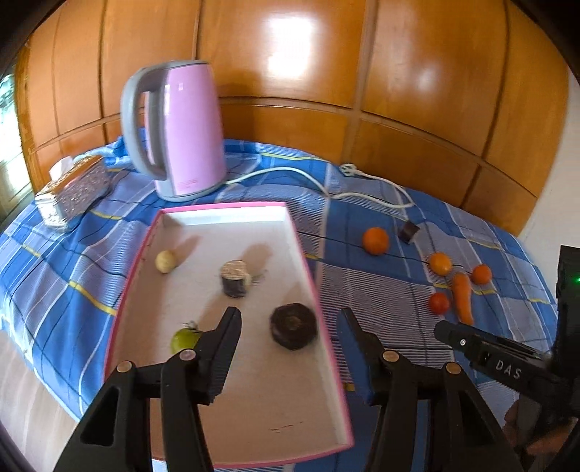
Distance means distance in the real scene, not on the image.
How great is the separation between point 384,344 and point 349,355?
0.142m

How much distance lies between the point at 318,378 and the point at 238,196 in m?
0.294

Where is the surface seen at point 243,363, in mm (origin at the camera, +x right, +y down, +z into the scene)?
(-38, 96, 174)

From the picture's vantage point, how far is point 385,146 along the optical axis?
0.454 m

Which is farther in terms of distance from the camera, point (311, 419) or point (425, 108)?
point (425, 108)

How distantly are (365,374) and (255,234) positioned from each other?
0.816 ft

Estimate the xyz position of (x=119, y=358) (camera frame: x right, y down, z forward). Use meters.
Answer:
(-0.150, 0.093, 0.139)

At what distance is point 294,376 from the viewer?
0.169m

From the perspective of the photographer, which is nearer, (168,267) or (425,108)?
(168,267)

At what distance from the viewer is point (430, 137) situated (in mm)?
409

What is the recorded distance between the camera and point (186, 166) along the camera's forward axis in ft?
1.030

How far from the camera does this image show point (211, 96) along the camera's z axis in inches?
10.98

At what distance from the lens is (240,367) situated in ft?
0.559

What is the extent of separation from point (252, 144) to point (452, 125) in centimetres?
50.3

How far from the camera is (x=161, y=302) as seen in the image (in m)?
0.206

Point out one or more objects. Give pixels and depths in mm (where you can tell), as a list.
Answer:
- silver tissue box (73, 192)
- pink-rimmed tray (284, 266): 260 mm
- pink kettle (178, 131): 270 mm
- green tomato (183, 340): 152 mm
- small yellowish fruit (166, 261): 226 mm

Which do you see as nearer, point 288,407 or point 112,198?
point 288,407

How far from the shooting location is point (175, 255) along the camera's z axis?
23.6cm
